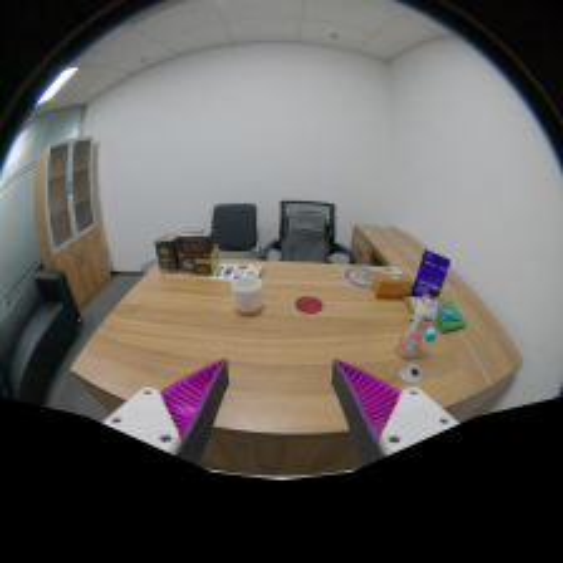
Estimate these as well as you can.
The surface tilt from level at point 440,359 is 0°.
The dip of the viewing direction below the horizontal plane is 30°.
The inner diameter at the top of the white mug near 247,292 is 3.3 inches.
